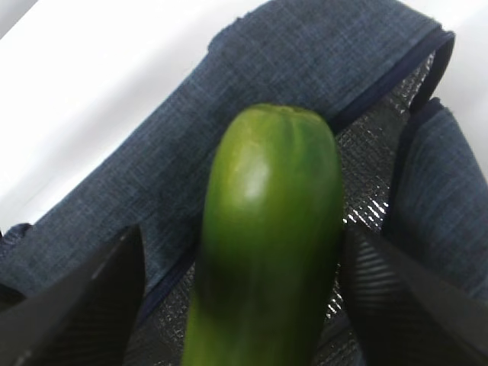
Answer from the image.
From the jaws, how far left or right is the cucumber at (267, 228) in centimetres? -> Right by 0.7 cm.
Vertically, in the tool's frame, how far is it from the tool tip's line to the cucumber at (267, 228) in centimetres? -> Up by 1.3 cm.
